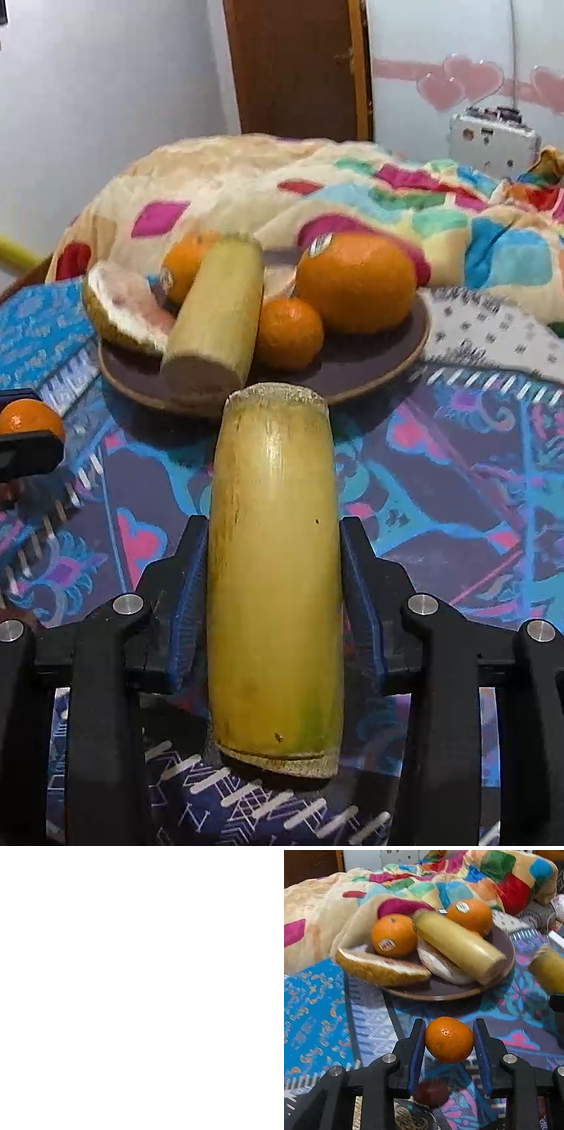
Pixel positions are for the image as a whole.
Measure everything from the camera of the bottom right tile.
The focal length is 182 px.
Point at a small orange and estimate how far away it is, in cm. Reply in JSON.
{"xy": [450, 1039], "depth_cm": 10.1}
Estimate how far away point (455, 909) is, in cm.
22.1
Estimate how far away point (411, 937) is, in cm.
21.1
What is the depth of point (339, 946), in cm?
36.0
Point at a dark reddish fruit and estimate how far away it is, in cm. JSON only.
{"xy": [431, 1094], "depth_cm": 10.7}
